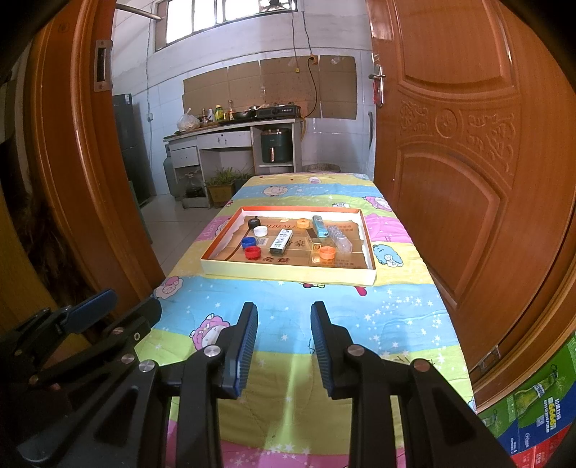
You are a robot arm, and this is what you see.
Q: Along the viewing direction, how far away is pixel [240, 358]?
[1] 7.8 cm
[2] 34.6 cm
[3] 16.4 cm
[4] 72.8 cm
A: 1
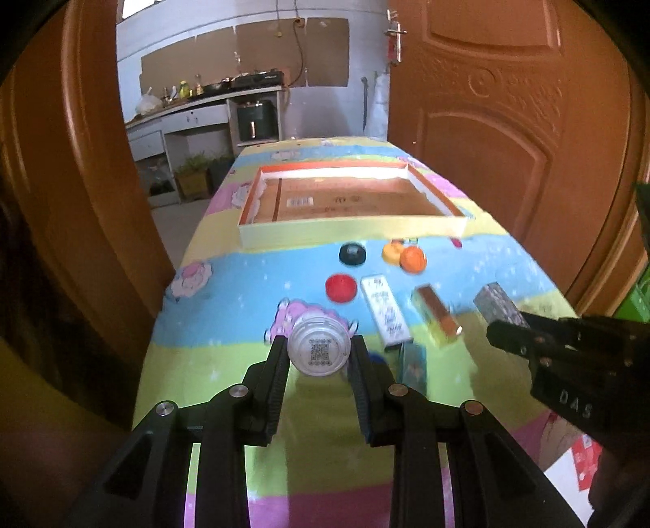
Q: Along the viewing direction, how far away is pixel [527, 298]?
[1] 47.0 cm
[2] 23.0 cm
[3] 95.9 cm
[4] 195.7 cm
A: 2
